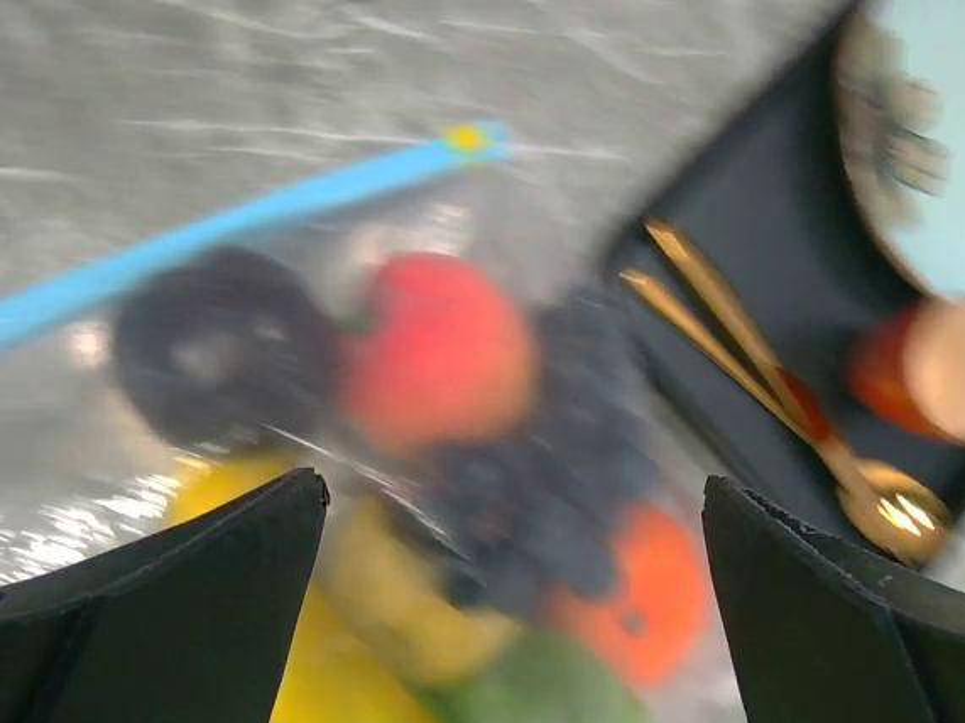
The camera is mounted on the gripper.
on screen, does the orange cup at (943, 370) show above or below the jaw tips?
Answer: above
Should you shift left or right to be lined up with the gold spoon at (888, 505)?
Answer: right
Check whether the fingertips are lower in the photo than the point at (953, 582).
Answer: no
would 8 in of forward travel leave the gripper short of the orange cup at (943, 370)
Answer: no
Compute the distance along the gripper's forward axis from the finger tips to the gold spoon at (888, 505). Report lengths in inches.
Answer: around 3.7 in
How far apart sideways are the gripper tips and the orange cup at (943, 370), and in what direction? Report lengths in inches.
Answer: right by 7.2 in
